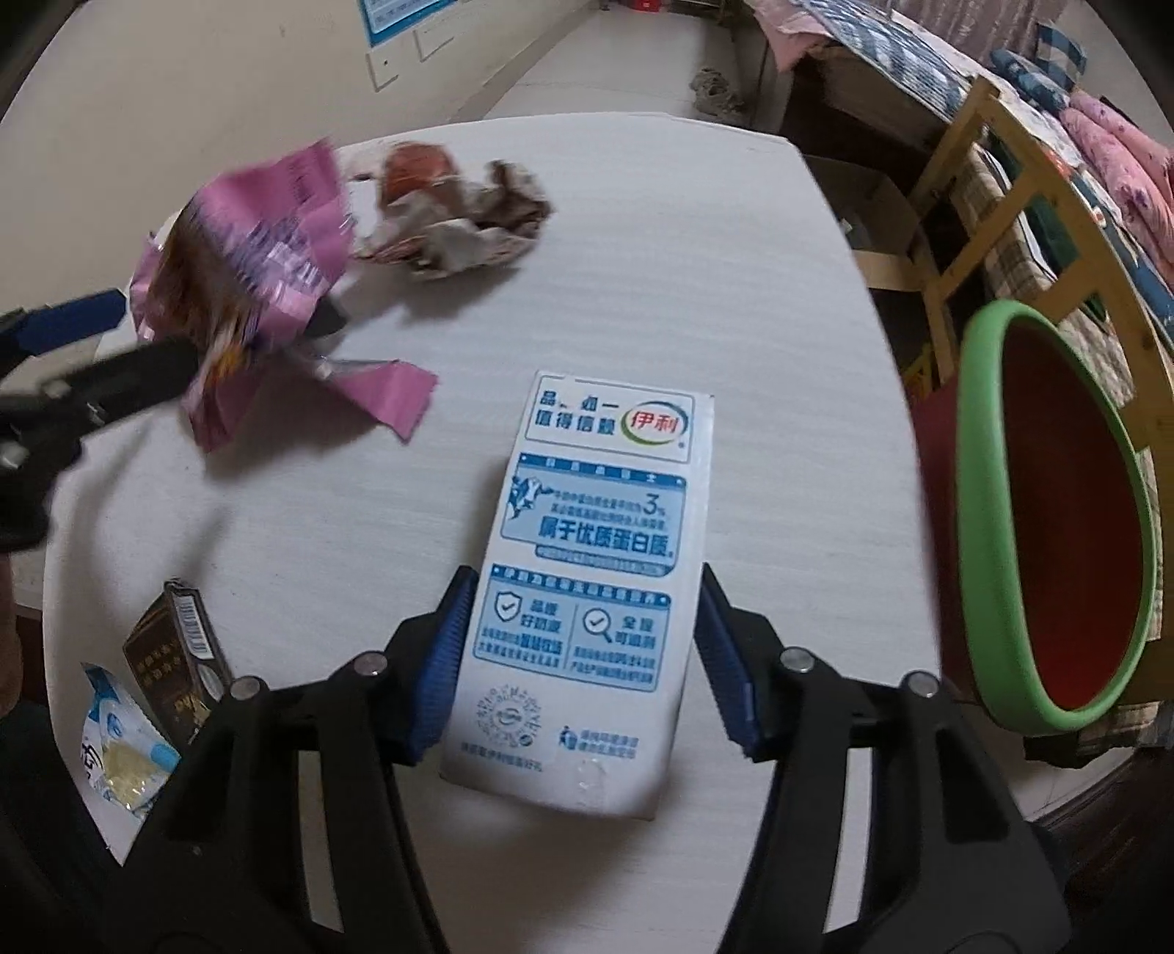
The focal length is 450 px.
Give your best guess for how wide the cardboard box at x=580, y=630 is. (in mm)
roughly 52 mm
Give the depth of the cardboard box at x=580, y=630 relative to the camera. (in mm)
Close to 98 mm.
